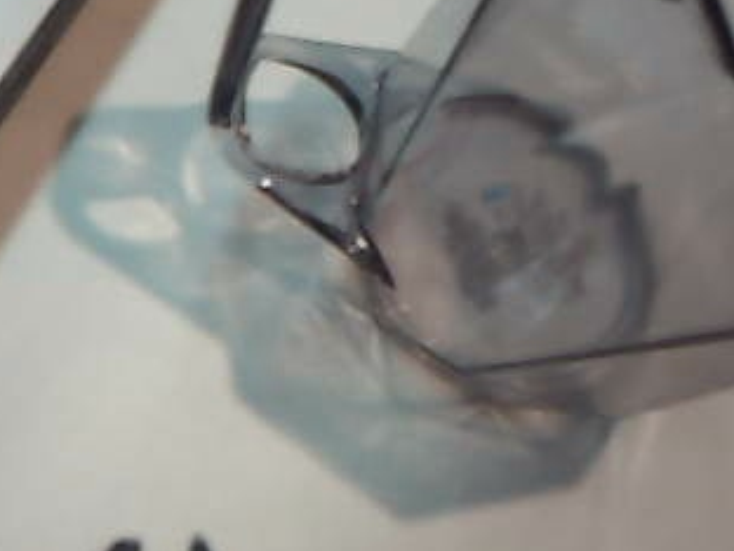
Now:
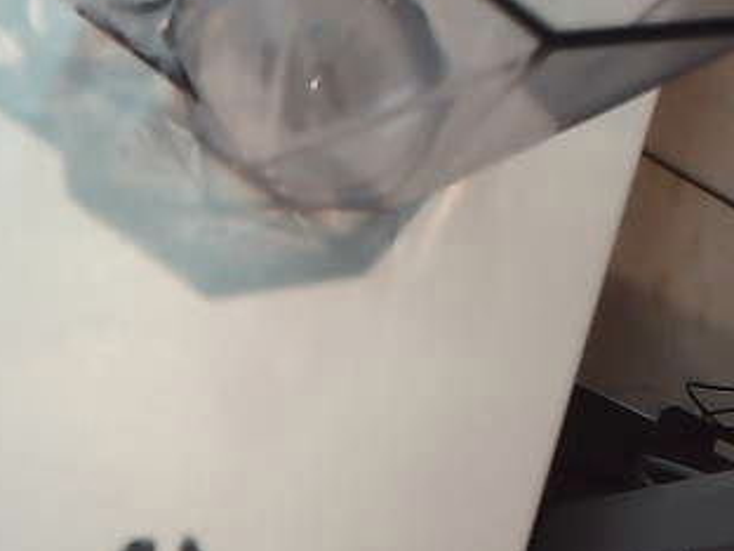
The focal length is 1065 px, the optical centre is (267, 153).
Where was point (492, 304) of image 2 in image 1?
[724, 519]
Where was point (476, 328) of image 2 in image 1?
[708, 549]
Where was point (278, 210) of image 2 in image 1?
[473, 407]
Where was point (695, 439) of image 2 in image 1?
out of view
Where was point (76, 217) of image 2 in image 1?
[245, 424]
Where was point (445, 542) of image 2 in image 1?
out of view
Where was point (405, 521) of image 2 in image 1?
out of view
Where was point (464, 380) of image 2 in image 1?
out of view
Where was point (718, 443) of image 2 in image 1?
out of view
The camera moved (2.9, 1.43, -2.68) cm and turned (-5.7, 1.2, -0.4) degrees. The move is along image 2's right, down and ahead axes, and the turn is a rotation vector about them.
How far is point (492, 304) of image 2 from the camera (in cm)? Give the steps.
Match in image 1: (724, 519)
Lens distortion: small
Corrected for the turn = (724, 519) rotated by (5.7, -1.2, 0.4) degrees = (683, 404)
Parallax in x = 683 - 492 = 191 px
Pixels from centre = 683 - 267 = 416 px
Depth = (focal length * move right - pixels from centre * move ahead) / parallax = (1065 * 2.9 - 416 * (-2.68)) / 191 = (3088.5 - (-1114.88)) / 191 = 4203.38 / 191 = 22.0 cm
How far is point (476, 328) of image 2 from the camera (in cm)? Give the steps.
Match in image 1: (708, 549)
Lens distortion: small
Corrected for the turn = (708, 549) rotated by (5.7, -1.2, 0.4) degrees = (667, 432)
Parallax in x = 667 - 476 = 191 px
Pixels from centre = 667 - 267 = 400 px
Depth = (focal length * move right - pixels from centre * move ahead) / parallax = (1065 * 2.9 - 400 * (-2.68)) / 191 = (3088.5 - (-1072)) / 191 = 4160.5 / 191 = 21.8 cm
